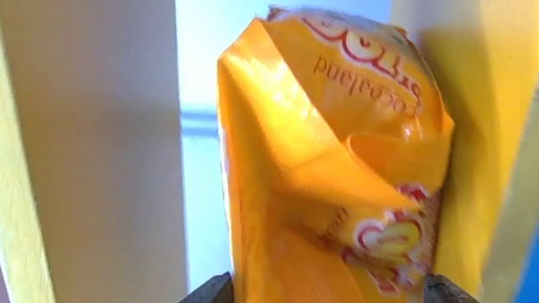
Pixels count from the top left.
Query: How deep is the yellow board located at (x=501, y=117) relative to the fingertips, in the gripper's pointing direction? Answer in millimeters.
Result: That'd be 33mm.
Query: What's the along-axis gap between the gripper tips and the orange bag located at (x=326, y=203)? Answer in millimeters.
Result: Roughly 24mm.
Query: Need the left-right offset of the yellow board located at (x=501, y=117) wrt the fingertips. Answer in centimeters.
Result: I'd say 4.8cm to the right.
